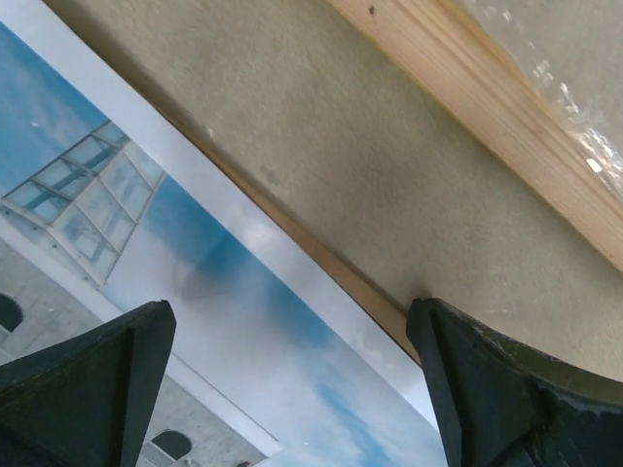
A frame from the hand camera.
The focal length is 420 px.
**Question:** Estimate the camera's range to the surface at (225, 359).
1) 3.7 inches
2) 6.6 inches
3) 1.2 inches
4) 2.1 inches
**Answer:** 2) 6.6 inches

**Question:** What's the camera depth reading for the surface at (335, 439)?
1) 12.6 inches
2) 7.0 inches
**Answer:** 2) 7.0 inches

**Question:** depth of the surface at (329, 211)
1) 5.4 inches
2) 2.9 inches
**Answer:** 1) 5.4 inches

